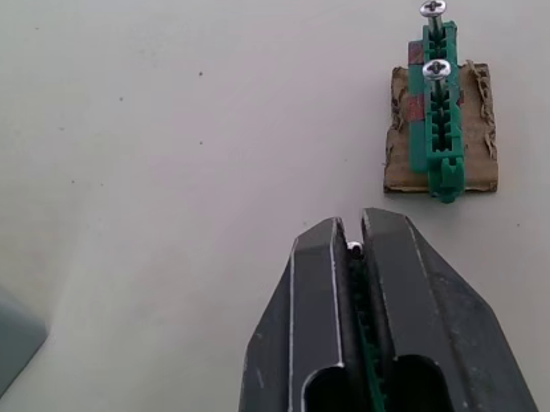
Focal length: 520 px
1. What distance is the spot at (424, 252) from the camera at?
approximately 7.5cm
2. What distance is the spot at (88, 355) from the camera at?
approximately 11.9cm
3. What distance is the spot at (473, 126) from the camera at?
approximately 12.0cm
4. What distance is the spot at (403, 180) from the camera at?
approximately 11.8cm
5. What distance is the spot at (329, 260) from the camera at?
approximately 7.6cm
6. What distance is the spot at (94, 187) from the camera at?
approximately 14.6cm
